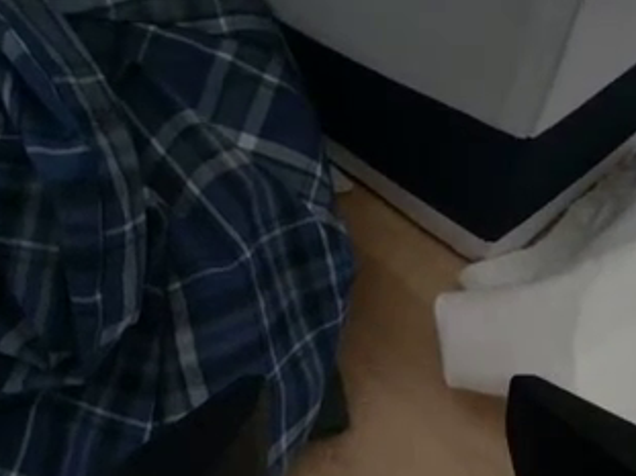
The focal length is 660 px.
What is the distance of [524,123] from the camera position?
215 millimetres

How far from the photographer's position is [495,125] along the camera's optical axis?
224 mm

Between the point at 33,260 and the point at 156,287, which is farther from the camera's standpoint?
the point at 156,287

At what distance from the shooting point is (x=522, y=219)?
26.9 centimetres

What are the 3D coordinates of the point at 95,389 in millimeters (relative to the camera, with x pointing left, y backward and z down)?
(63, -185, 43)

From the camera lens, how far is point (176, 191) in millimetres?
196

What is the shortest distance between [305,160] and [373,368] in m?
0.091

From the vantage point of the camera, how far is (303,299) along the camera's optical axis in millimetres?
214

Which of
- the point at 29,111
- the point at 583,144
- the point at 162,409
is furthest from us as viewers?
the point at 583,144

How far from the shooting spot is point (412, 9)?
0.689ft

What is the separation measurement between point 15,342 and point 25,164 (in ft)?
0.148

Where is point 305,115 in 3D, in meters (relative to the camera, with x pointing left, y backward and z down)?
(0.004, -0.248, -0.045)

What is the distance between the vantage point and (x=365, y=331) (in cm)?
28.1

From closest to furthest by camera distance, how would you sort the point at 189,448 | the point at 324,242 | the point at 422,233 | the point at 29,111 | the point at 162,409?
1. the point at 189,448
2. the point at 29,111
3. the point at 162,409
4. the point at 324,242
5. the point at 422,233

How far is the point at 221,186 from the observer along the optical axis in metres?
0.199

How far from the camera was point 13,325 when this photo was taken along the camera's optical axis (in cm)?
16.9

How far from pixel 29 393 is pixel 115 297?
0.043 metres

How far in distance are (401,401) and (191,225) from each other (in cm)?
11.9

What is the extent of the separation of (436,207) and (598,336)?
0.097 meters

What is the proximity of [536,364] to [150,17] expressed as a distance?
0.179 m

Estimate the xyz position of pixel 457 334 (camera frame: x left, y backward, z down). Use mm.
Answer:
(-50, -239, 35)

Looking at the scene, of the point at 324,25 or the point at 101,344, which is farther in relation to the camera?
the point at 324,25

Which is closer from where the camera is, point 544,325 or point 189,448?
point 189,448
